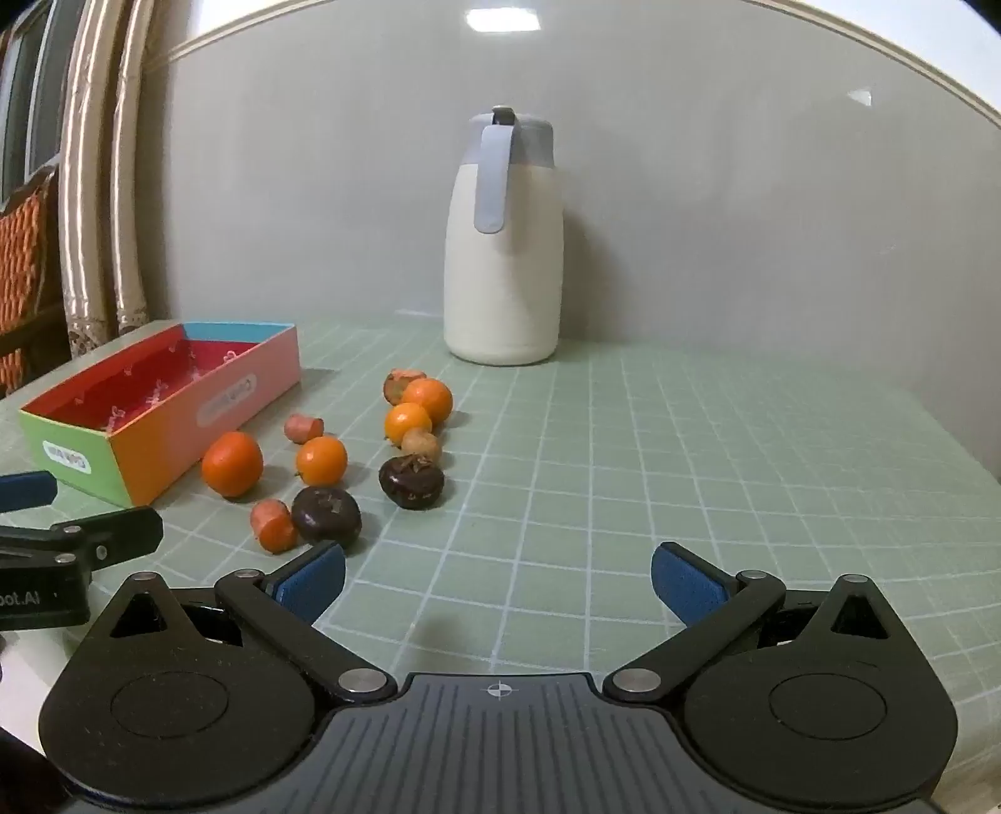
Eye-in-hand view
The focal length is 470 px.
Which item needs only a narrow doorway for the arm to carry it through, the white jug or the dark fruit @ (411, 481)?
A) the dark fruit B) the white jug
A
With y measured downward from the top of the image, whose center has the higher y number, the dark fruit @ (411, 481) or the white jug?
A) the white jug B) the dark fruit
B
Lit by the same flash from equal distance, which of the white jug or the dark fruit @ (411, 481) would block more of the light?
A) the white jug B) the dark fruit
A
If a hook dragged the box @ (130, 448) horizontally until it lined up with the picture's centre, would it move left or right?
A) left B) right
B
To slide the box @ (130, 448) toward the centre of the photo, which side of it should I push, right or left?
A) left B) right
A
